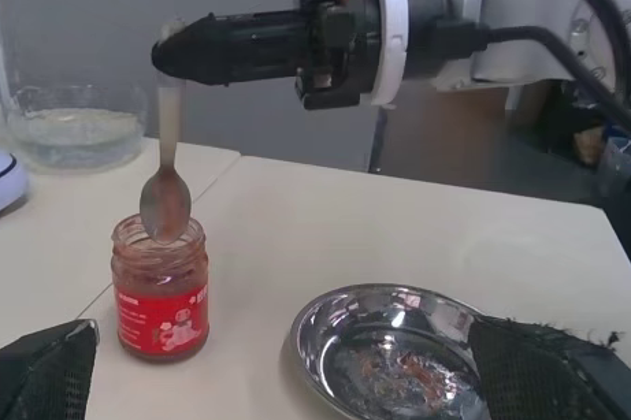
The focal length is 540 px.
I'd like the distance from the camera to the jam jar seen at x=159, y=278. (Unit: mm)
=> The jam jar seen at x=159, y=278 sits about 294 mm away.
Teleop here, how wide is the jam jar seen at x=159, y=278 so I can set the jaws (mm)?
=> 53 mm
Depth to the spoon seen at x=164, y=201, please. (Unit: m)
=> Its depth is about 0.284 m.
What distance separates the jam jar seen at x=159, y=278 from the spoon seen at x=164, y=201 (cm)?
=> I'd say 4.1 cm.
